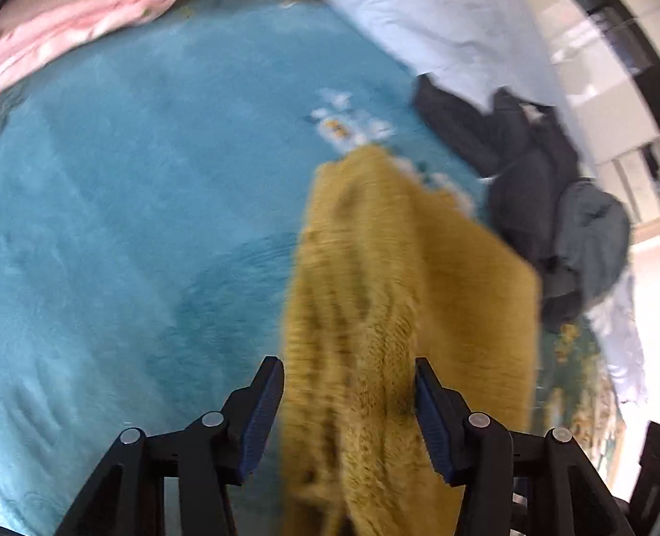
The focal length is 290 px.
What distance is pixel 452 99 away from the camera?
1.107 ft

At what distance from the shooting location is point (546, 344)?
305mm

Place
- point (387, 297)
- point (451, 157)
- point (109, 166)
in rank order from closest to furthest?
point (387, 297) < point (109, 166) < point (451, 157)

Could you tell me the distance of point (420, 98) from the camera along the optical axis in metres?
0.307

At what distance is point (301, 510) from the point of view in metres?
0.127

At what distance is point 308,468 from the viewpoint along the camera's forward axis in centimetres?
12.9

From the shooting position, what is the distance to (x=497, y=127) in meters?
0.336

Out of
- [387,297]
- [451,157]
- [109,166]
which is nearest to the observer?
[387,297]

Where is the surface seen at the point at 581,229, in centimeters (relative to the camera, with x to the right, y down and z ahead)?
(31.7, -5.5, 26.8)

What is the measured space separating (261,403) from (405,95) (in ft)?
1.254

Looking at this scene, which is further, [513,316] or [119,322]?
[513,316]

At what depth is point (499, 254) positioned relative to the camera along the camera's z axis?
7.42 inches

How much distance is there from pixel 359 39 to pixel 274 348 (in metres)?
0.433

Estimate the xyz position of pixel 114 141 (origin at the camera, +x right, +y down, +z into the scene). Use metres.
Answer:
(-0.156, -0.094, 0.155)

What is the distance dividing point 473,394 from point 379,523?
0.097 metres

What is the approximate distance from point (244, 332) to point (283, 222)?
3.08 inches

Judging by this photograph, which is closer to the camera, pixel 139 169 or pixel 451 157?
pixel 139 169

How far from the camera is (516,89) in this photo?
0.440 m

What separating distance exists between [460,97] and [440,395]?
41.5cm

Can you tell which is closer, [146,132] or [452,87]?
[146,132]

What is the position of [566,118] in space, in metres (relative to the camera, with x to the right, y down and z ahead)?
(0.751, -0.505, 0.622)

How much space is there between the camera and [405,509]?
0.308 feet

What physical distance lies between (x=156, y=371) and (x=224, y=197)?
117mm
